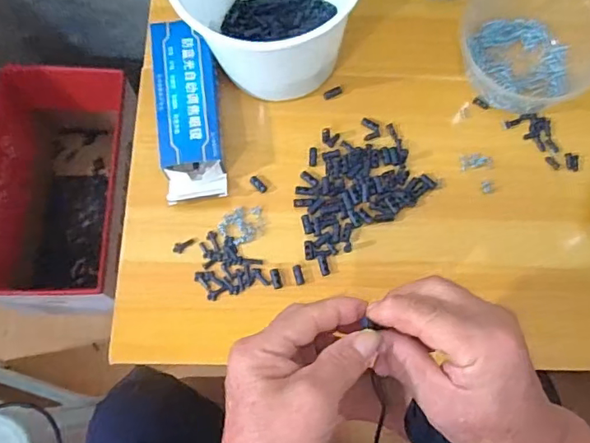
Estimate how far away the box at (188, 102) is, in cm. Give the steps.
Edge pixels: (176, 20), (195, 200)
True size ≈ 17.2 cm
Apparent size = √((195 − 176)² + (200 − 20)²) = 181 px
Focal length ≈ 520 px
Depth = focal length × true size ÷ apparent size = 520 × 17.2 ÷ 181 = 49.4 cm
